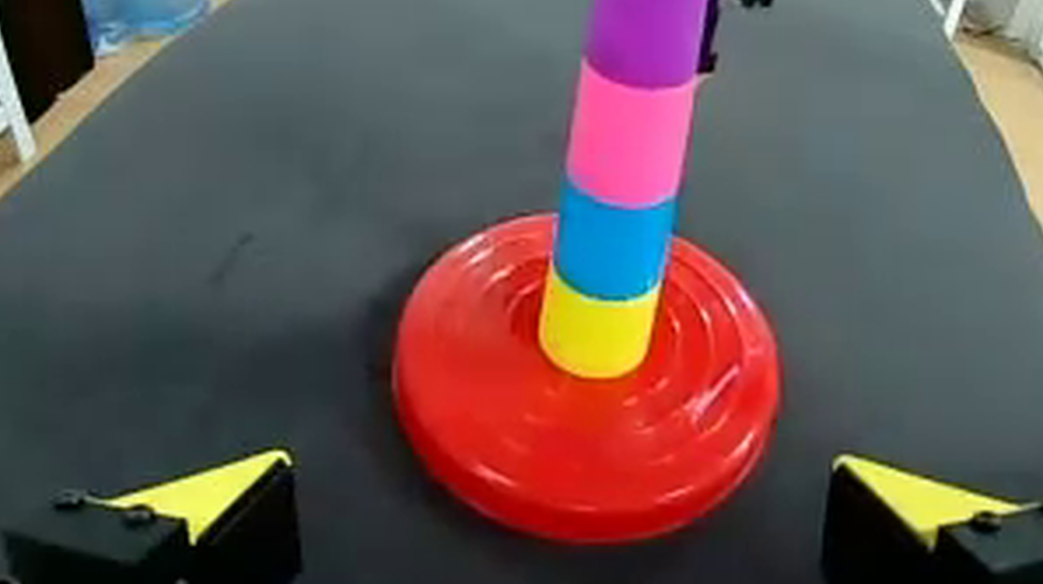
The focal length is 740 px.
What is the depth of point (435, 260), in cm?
37.9
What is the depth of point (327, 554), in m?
0.248
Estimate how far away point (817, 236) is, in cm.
42.9
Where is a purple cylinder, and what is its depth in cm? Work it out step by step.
Pixel: (645, 33)
Edges: (593, 6), (700, 22)
Span in pixels = sqrt((700 - 593)**2 + (22 - 6)**2) = 108 px
True span ~ 3.3 cm
Depth = focal length * true span / span in pixels = 740 * 3.3 / 108 = 22.6 cm
